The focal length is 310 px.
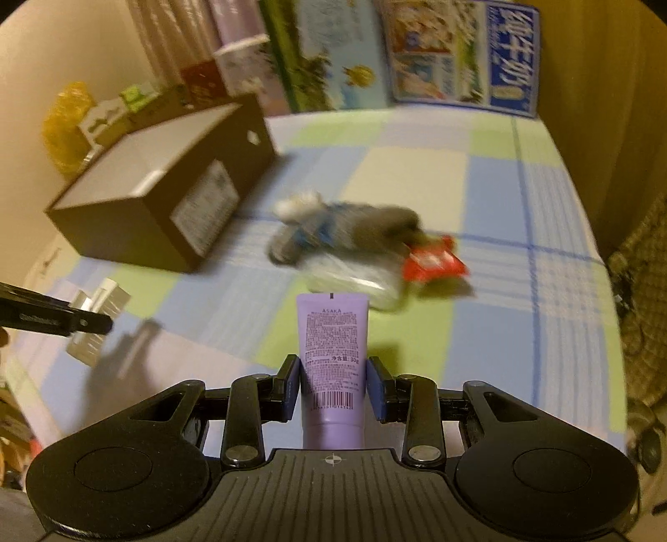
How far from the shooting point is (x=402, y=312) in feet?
0.820

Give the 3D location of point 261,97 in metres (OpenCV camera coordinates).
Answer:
(-0.148, -0.396, 0.548)

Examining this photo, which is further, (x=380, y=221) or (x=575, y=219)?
(x=575, y=219)

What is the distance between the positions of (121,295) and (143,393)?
0.094 metres

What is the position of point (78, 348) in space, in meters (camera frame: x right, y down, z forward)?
(-0.220, 0.052, 0.200)

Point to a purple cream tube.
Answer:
(333,355)

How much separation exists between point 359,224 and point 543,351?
17.8cm

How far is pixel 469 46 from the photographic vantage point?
36.9 centimetres

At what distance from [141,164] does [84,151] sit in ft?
3.547

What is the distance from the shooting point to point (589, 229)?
0.846 ft

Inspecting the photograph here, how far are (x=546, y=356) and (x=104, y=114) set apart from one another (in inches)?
71.81

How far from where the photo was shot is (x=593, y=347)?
0.187 m

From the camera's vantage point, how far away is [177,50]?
1.272 m

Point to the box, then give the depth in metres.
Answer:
[166, 200], 0.268 metres

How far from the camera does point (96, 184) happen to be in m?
0.437

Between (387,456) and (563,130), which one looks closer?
(387,456)

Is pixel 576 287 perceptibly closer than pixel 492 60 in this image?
Yes

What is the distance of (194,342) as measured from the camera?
0.270 m

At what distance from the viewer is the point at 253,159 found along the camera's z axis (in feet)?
1.295
